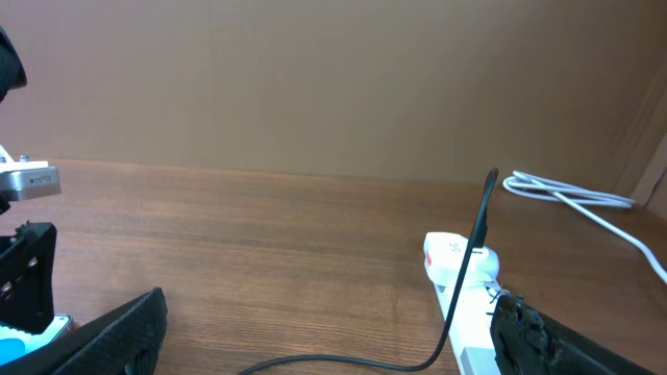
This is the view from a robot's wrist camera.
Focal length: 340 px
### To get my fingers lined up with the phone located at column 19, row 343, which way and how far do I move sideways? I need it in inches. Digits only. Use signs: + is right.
-10

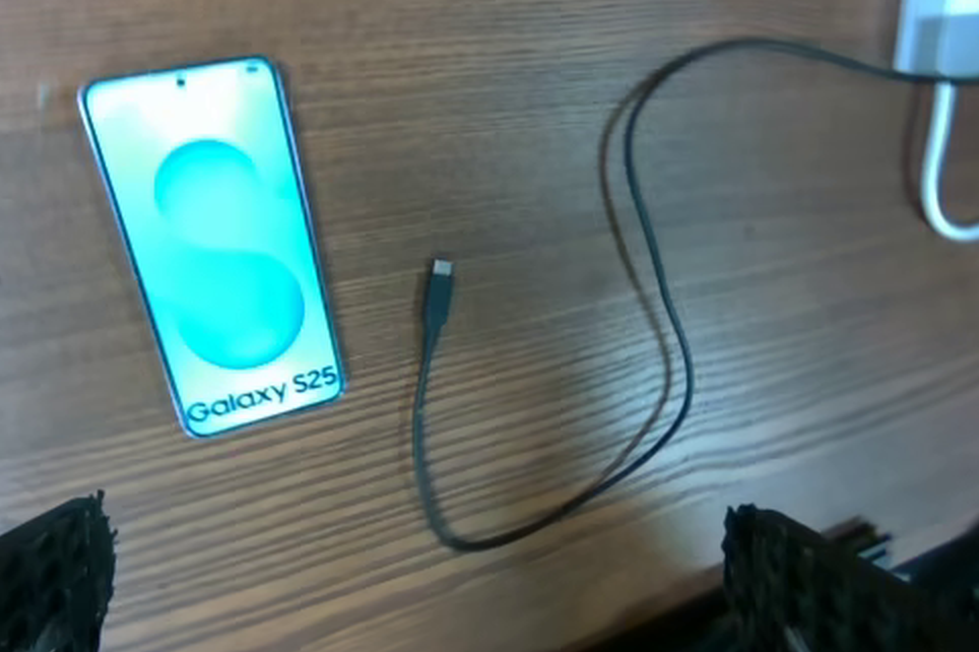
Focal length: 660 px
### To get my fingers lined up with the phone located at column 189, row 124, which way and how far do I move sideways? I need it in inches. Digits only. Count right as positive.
-4

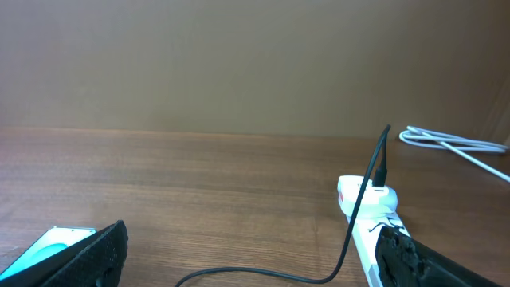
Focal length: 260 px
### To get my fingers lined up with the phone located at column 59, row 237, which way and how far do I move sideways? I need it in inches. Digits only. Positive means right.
-10

